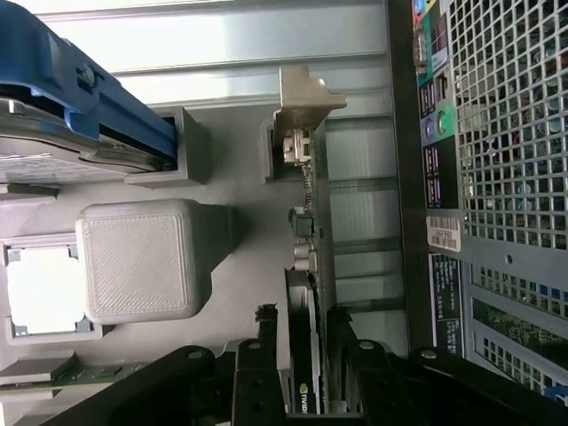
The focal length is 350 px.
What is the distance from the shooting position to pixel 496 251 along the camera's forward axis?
0.477 feet

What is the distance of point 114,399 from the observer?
0.257 feet

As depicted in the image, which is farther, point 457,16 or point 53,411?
point 53,411

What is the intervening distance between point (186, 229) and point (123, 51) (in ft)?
0.636

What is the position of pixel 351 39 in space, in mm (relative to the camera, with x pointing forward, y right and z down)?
(219, 43, -112)

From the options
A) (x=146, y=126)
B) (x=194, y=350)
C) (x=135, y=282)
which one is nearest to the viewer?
(x=135, y=282)

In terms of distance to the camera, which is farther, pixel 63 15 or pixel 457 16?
pixel 63 15

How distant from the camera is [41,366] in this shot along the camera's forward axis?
20.4cm

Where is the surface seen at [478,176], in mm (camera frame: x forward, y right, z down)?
(155, 87, -18)

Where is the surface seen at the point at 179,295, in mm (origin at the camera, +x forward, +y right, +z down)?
(79, -24, 18)

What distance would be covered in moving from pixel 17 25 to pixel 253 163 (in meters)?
0.152

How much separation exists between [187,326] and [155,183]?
92 millimetres

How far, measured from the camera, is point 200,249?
8.5 centimetres

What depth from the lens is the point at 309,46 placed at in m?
0.219

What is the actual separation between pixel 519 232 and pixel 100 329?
21.8 centimetres

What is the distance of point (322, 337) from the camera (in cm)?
14.6

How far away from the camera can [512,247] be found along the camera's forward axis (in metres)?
0.135

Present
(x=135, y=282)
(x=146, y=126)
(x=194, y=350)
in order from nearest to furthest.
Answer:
1. (x=135, y=282)
2. (x=194, y=350)
3. (x=146, y=126)

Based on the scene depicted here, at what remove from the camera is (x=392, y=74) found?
20.5 cm

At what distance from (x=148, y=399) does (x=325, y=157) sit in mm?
171

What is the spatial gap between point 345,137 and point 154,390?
0.181m

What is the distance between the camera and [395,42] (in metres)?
0.205

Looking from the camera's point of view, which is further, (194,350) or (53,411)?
(53,411)
